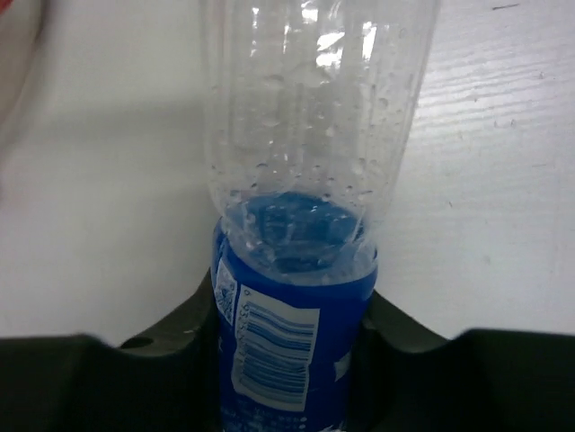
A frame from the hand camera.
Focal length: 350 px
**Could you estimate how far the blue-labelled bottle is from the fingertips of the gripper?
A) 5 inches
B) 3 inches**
B)

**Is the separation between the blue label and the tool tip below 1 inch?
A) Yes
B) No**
B)

